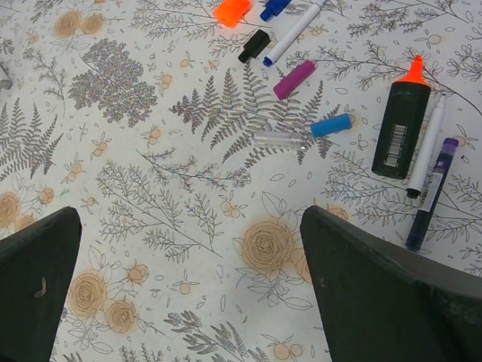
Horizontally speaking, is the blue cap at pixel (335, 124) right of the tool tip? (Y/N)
Y
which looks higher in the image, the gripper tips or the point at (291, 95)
The point at (291, 95)
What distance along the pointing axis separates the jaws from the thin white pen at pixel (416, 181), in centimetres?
~8.9 centimetres
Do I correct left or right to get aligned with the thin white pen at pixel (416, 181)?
Right
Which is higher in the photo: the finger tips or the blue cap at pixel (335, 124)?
The blue cap at pixel (335, 124)
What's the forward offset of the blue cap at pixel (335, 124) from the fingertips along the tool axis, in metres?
~0.146 metres
